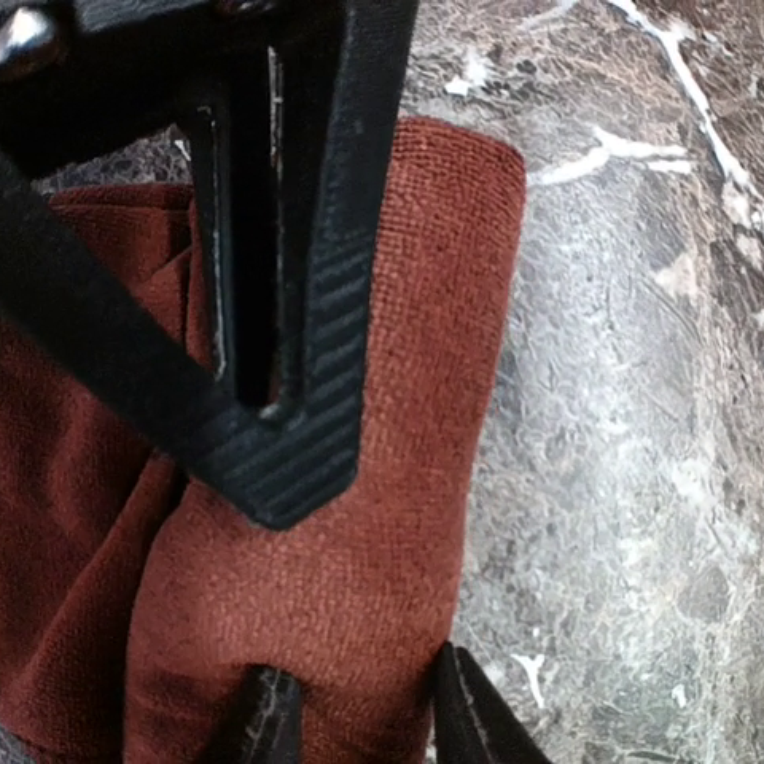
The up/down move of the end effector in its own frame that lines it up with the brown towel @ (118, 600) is 0.8 cm up.
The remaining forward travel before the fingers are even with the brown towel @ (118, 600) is 0.8 cm.
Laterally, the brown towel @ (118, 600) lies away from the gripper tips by 5.0 cm to the left.
